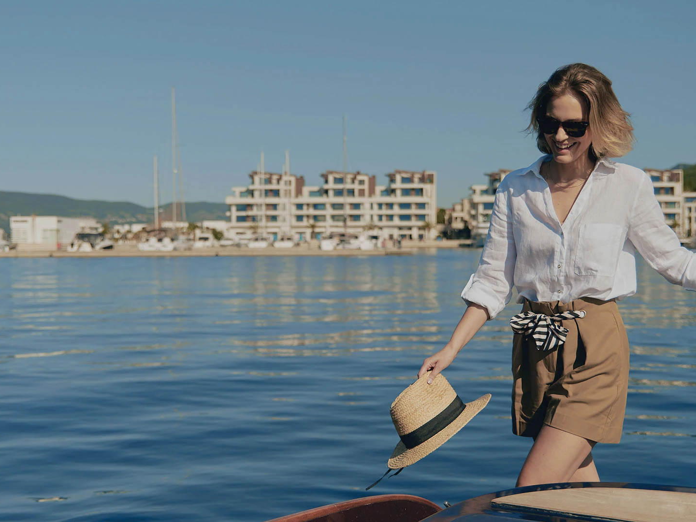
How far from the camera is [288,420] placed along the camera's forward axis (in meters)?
8.46

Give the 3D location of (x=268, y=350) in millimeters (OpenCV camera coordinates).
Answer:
(-1369, 1544, 14123)

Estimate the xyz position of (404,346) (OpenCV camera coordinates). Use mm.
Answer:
(1017, 1538, 14719)

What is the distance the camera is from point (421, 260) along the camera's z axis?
236ft

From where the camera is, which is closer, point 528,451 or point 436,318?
point 528,451

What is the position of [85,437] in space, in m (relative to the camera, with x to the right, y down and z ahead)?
(-2.49, 1.67, 7.78)

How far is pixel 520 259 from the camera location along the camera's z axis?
124 inches

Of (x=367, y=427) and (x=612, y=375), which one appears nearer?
(x=612, y=375)

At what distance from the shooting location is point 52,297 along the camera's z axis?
94.8 feet

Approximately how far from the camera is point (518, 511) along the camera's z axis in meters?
2.33

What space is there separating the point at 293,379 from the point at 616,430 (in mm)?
8273

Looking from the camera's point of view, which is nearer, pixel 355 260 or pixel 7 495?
pixel 7 495

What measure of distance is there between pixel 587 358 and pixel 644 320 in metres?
18.2

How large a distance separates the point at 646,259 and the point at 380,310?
19685 mm

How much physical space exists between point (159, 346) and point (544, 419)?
1241cm

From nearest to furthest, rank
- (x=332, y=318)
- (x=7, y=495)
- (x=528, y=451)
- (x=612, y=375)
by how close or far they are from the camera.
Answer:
(x=612, y=375) → (x=7, y=495) → (x=528, y=451) → (x=332, y=318)

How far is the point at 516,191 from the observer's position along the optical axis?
10.4 feet

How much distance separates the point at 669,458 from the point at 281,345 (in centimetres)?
887

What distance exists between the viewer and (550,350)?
2988 mm

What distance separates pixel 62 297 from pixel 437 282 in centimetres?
1668

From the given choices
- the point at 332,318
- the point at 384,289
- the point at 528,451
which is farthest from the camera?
the point at 384,289

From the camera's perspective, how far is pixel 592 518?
236cm

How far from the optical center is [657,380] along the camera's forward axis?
11.1 metres
